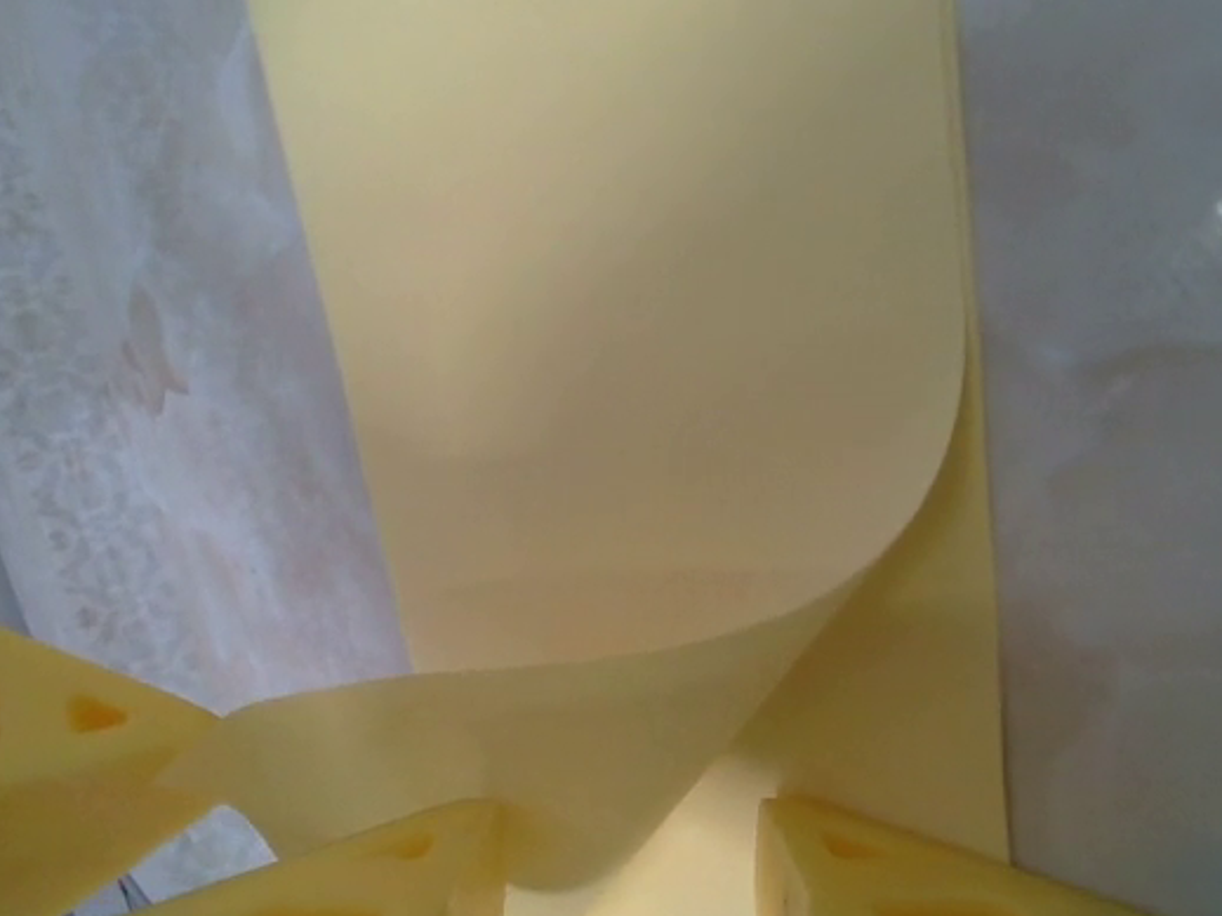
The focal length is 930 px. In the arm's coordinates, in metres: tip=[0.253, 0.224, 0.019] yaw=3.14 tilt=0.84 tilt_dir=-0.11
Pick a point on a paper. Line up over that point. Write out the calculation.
Paper: at (629, 173)
Going straight down, the gripper lands at: (697, 803)
Error right in the image ≈ -0.009 m
Error up in the image ≈ 0.063 m
Image right, in the arm's axes = (cos(yaw), sin(yaw)) = (cos(3.14), sin(3.14)) = (-1.000, 0.002)
Image up, in the arm's axes = (-sin(yaw), cos(yaw)) = (-0.002, -1.000)
Move = error right × image right + error up × image up = -0.009 × (-1.000, 0.002) + 0.063 × (-0.002, -1.000) = (0.009, -0.063) m
Goal = tip + move = (0.253, 0.224) + (0.009, -0.063) = (0.262, 0.161) m
Length of the move = √(0.009² + (-0.063)²) = 0.064 m
Lined up already (within 0.02 m)? 0.064 ≥ 0.02, so no
